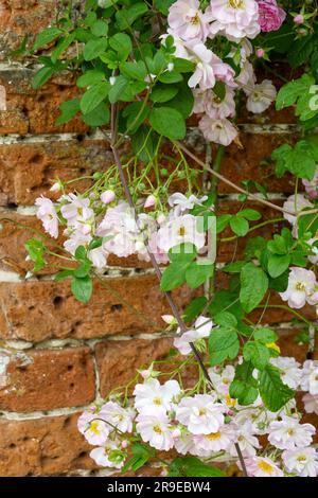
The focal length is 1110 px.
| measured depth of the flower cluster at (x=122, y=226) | 1.22 m |
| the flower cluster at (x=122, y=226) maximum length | 0.18 m |
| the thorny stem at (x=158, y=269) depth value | 1.23 m |
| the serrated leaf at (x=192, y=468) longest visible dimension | 0.07 m |
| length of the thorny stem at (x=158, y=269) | 0.44 m |
